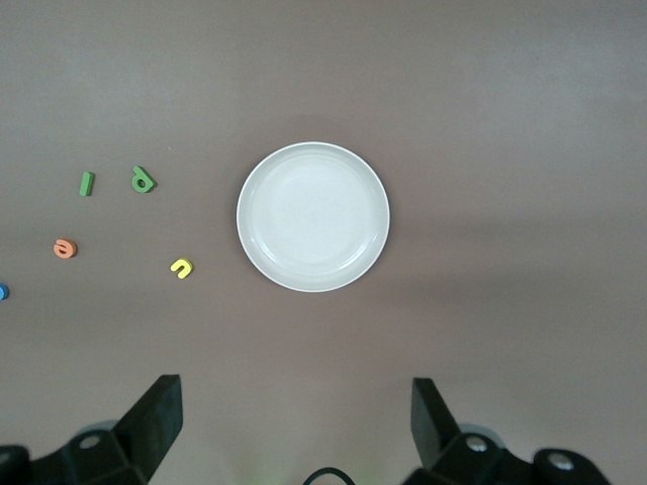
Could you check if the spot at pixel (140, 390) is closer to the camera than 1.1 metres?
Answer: yes
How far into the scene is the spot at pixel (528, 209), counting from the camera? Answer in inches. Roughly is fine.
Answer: 21 inches.
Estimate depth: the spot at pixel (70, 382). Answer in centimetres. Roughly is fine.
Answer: Roughly 59 centimetres from the viewpoint.
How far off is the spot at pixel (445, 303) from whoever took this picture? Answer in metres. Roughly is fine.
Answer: 0.57 metres from the camera.
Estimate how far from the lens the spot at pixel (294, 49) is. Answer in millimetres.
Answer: It's roughly 479 millimetres from the lens.
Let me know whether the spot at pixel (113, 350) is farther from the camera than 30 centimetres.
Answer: yes
